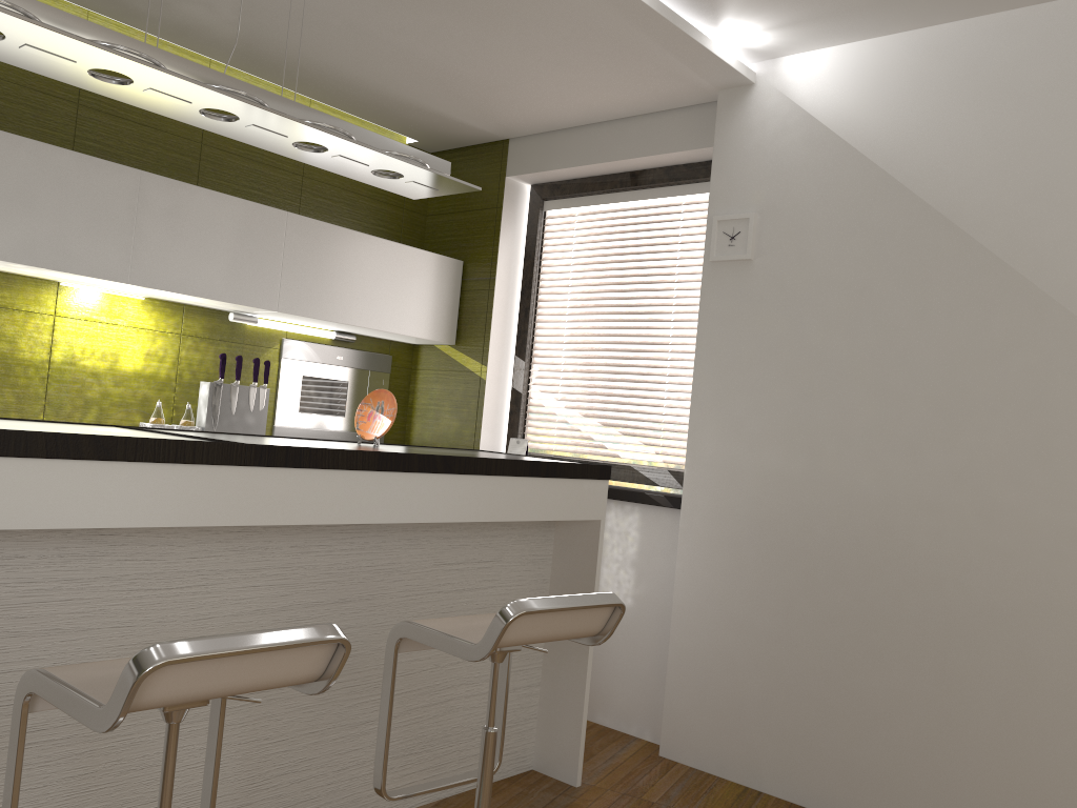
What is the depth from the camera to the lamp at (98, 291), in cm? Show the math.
Edge pixels: (60, 286), (142, 296)
True span parallel to the image plane ~ 33.1 cm
Span in the image = sqrt((142 - 60)**2 + (296 - 286)**2) = 83 px
Focal length ~ 930 px
Distance = focal length * true span / span in the image = 930 * 33.1 / 83 = 370.9 cm
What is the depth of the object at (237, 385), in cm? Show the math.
Edge pixels: (240, 355), (232, 414)
True span parallel to the image plane ~ 25.5 cm
Span in the image = sqrt((240 - 232)**2 + (414 - 355)**2) = 60 px
Distance = focal length * true span / span in the image = 930 * 25.5 / 60 = 395.2 cm
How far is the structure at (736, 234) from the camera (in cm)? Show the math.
Edge pixels: (733, 215), (733, 260)
True span parallel to the image plane ~ 17.5 cm
Span in the image = 260 - 215 = 45 px
Distance = focal length * true span / span in the image = 930 * 17.5 / 45 = 361.7 cm
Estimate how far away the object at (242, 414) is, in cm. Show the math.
Edge pixels: (196, 408), (268, 408)
True span parallel to the image plane ~ 31.4 cm
Span in the image = 268 - 196 = 72 px
Distance = focal length * true span / span in the image = 930 * 31.4 / 72 = 405.6 cm
